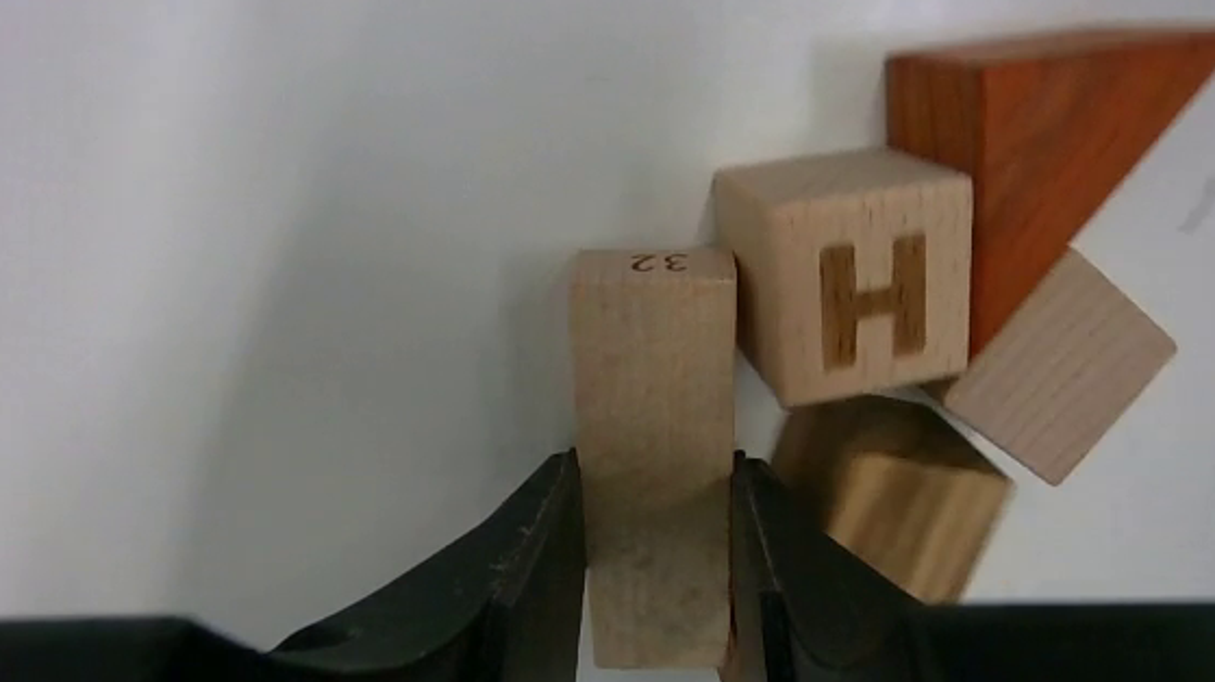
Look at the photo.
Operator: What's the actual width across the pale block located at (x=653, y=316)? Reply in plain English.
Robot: 2.4 centimetres wide.
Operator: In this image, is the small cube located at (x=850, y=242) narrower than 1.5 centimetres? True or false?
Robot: false
